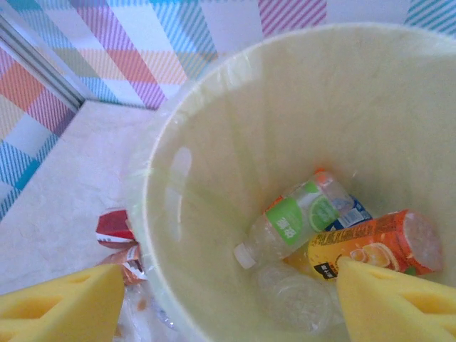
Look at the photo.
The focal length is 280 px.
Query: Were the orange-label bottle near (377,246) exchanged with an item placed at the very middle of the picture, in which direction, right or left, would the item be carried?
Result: Right.
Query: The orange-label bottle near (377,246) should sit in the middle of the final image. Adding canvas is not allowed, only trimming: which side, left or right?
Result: Left.
